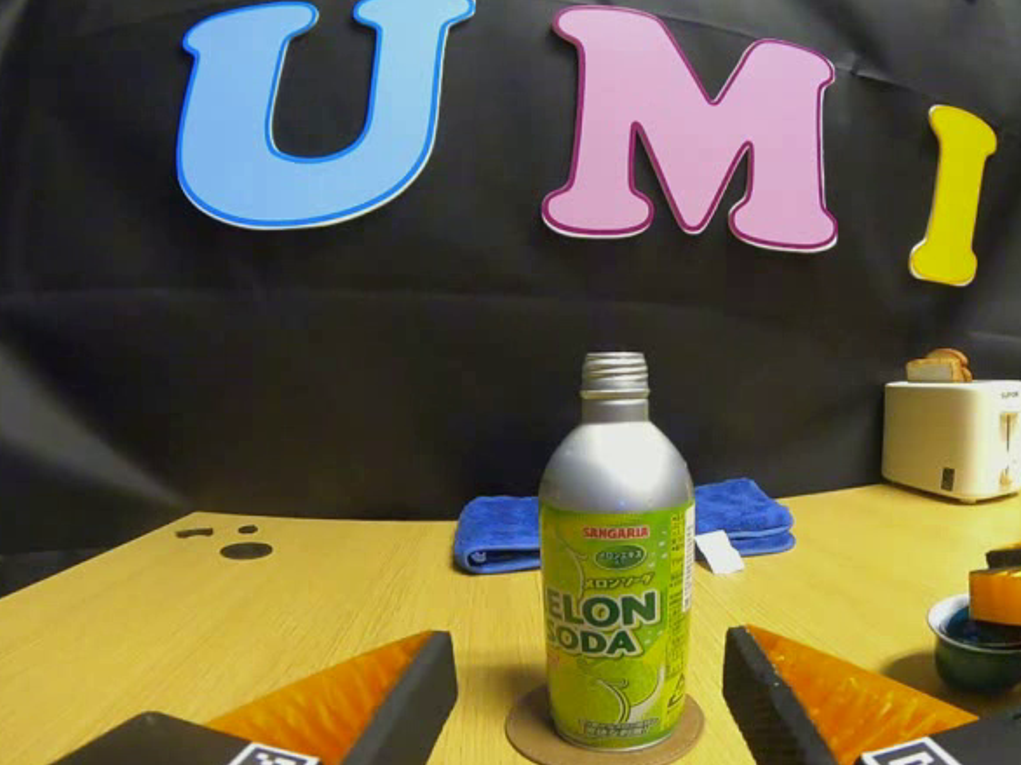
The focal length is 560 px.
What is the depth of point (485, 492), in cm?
57.0
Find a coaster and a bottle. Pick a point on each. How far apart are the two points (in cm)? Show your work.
Coaster: pixel (544, 748), depth ≈ 20.1 cm
Bottle: pixel (614, 481), depth ≈ 19.0 cm
Offset in the image plane ≈ 15.2 cm
Depth offset = 20.1 - 19.0 = 1.1 cm
Total distance = sqrt(offset in the image plane^2 + depth offset^2) = sqrt(15.2^2 + 1.1^2) = 15.2 cm
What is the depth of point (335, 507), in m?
0.542
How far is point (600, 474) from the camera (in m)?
0.192
